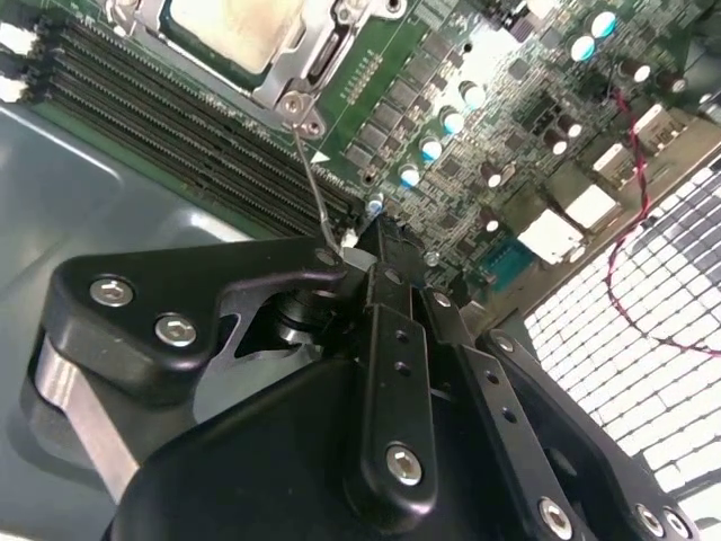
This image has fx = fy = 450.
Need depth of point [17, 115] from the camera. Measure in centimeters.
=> ~18.4 centimetres
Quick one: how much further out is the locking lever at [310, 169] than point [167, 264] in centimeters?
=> ~11.4 centimetres
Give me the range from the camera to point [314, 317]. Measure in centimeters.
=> ~11.0 centimetres
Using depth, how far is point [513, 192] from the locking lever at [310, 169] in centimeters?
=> ~9.1 centimetres
